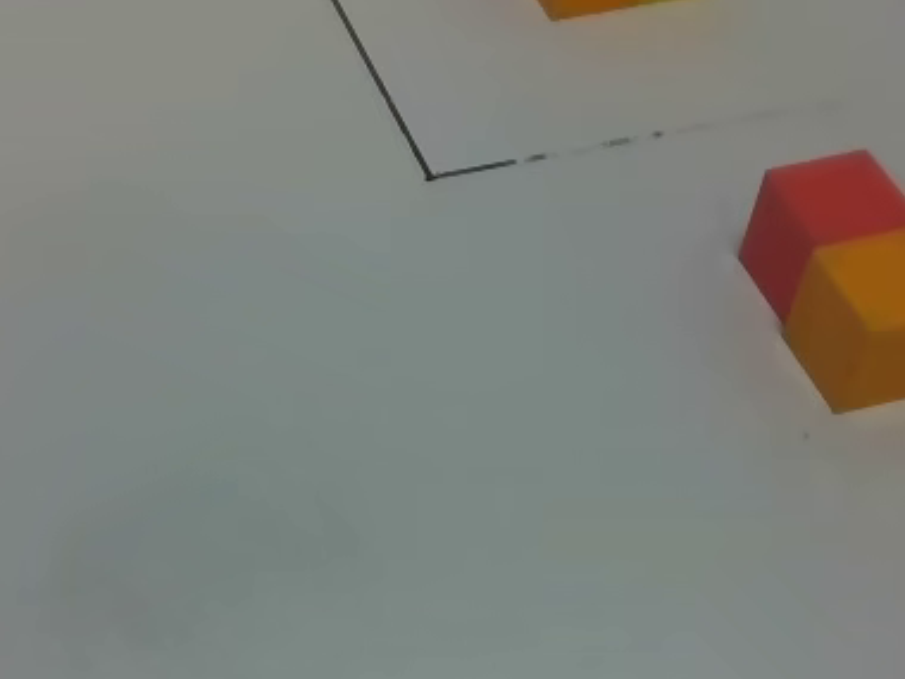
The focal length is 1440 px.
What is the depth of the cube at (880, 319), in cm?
46.5
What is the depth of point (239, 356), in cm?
47.8
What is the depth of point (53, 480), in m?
0.44
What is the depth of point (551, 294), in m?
0.50
